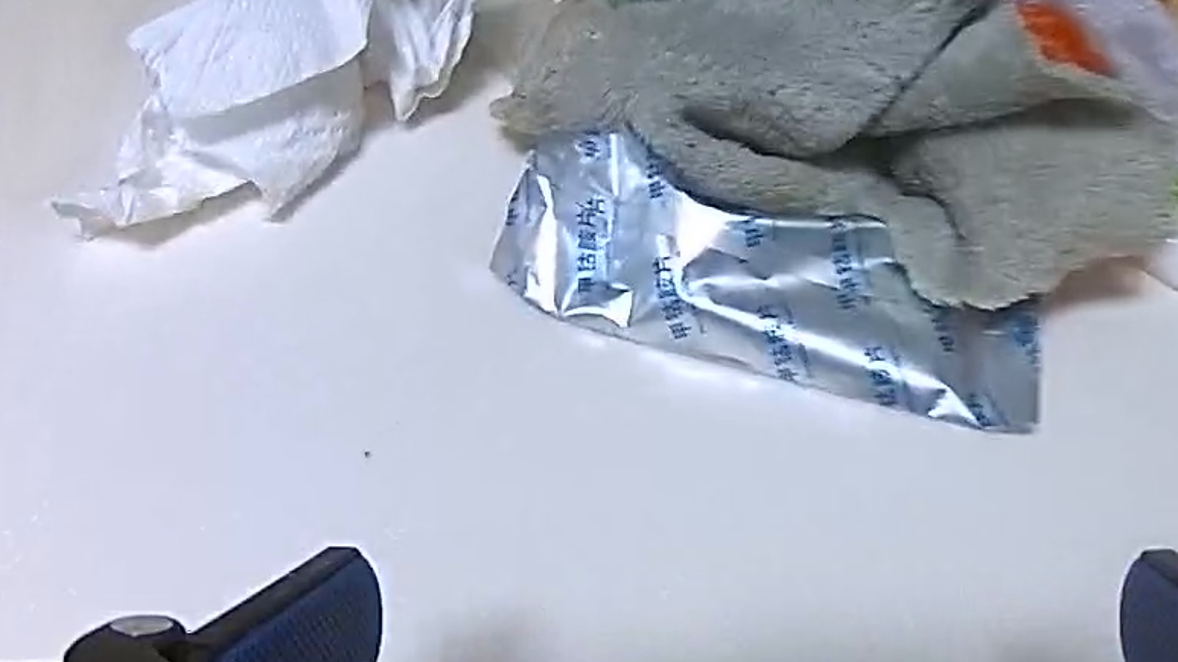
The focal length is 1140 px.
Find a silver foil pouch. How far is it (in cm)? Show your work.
Position in the image: (609, 244)
Edges: (512, 201), (1039, 365)
Span in pixels = sqrt((1039 - 512)^2 + (365 - 201)^2) = 552 px
Physical span ≈ 14.0 cm
Distance = focal length * physical span / span in pixels = 1140 * 14.0 / 552 = 28.9 cm
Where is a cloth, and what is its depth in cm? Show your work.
Position in the image: (904, 99)
Edges: (613, 5), (1172, 221)
Span in pixels = sqrt((1172 - 613)^2 + (221 - 5)^2) = 599 px
Physical span ≈ 15.5 cm
Distance = focal length * physical span / span in pixels = 1140 * 15.5 / 599 = 29.5 cm
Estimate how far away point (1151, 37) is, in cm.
25.7
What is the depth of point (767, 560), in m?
0.234
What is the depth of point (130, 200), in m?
0.254
